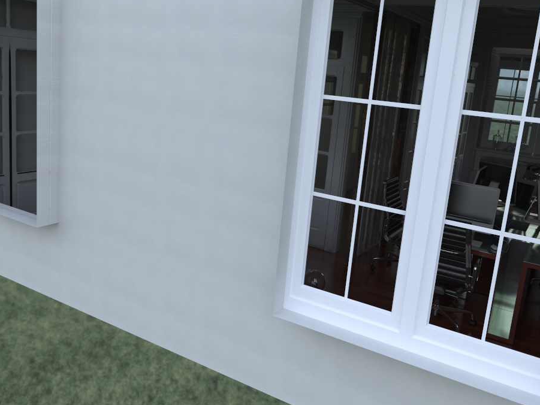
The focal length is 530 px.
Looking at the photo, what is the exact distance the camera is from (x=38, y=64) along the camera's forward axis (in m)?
3.93

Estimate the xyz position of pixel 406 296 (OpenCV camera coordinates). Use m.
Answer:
(0.71, 0.49, 2.80)

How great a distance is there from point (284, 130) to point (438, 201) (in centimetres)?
100

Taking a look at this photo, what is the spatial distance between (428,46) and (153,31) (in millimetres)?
4710

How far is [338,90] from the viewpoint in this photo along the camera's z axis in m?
5.99

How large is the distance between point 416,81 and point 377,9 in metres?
1.83

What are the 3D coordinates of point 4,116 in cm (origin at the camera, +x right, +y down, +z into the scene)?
(-279, -90, 552)

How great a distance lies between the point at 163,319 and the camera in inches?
155

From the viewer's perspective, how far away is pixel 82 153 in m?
4.12

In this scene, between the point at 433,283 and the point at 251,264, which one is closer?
the point at 433,283

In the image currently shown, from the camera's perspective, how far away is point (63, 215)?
4.36 meters

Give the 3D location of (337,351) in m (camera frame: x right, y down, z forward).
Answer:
(0.40, 0.89, 3.23)

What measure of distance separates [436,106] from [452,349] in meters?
1.22

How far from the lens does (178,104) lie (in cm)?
355

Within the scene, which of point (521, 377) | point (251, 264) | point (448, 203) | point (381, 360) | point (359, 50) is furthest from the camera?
point (359, 50)

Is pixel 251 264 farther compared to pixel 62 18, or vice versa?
pixel 62 18

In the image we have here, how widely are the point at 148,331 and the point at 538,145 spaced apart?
248 inches

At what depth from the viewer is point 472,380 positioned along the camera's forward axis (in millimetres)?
2619

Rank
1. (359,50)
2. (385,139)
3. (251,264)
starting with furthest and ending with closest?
1. (385,139)
2. (359,50)
3. (251,264)

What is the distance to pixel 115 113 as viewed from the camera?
3.87 m

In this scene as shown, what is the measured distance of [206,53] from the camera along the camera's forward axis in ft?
11.0

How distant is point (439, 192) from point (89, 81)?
8.89 feet

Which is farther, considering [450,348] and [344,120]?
[344,120]
